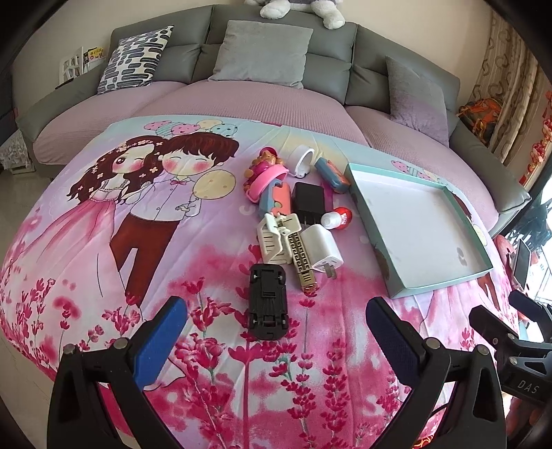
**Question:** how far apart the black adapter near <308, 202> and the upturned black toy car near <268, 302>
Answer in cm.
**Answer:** 14.3

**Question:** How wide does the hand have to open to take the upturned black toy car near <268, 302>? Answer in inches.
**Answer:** 1.3

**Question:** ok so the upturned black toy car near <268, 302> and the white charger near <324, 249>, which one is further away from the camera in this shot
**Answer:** white charger

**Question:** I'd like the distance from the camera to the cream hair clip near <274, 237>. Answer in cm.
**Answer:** 22.2

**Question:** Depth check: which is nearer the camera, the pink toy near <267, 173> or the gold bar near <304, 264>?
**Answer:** gold bar

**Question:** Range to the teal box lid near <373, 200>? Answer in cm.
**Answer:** 32.5

